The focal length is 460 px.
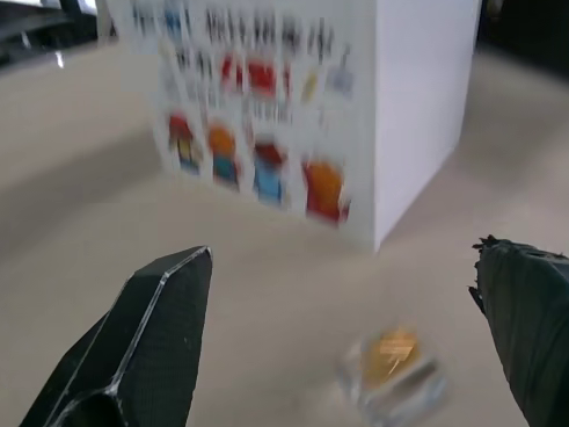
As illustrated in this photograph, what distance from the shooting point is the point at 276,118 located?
0.232 meters

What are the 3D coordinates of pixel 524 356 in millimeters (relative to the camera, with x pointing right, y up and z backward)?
(43, -25, -79)

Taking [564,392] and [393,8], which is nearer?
[564,392]

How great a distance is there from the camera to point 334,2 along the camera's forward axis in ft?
0.588

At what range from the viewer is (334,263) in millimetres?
232

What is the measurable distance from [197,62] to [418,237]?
0.488ft

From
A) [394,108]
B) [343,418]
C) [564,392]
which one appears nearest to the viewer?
[564,392]

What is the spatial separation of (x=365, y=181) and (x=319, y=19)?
7.7 cm

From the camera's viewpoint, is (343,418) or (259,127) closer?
(343,418)

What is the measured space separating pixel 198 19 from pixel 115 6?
0.061 m

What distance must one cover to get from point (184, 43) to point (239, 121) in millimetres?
48

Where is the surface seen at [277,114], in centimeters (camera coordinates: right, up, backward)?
(-0.3, 4.9, -23.0)

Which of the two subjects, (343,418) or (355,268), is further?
(355,268)

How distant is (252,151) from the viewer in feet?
0.841

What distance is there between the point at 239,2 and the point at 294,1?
30 mm

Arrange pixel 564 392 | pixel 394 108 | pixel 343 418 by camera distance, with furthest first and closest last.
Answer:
pixel 394 108 > pixel 343 418 > pixel 564 392

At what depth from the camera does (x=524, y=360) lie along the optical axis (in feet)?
0.257

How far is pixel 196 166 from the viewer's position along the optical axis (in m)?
0.296

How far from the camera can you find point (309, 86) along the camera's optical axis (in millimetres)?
209

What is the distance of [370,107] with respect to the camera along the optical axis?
0.196 meters

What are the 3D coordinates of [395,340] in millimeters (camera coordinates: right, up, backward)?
(40, -46, -162)

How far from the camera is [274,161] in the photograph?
250 millimetres

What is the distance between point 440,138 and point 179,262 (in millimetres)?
229
